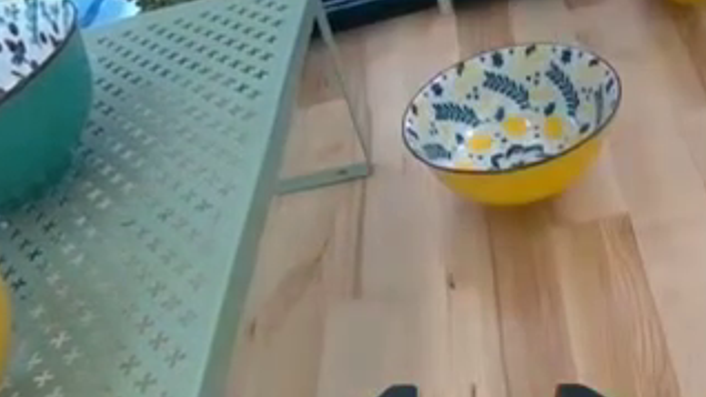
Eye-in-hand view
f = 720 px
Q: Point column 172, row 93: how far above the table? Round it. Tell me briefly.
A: Its height is 13 cm.
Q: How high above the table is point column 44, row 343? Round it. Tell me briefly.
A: It's 13 cm up.
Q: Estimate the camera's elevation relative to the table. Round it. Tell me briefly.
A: The camera is at 29 cm.
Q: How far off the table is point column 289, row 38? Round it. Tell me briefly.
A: Its height is 13 cm.
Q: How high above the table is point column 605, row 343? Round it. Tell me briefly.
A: Its height is 0 cm.
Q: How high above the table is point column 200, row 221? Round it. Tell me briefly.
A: Its height is 13 cm.
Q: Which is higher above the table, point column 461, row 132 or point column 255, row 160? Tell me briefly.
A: It's point column 255, row 160.
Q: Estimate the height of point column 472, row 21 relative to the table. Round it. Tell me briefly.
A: Its height is 0 cm.
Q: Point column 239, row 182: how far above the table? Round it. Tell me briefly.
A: Its height is 13 cm.
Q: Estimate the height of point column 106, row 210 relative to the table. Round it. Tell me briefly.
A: It's 13 cm up.
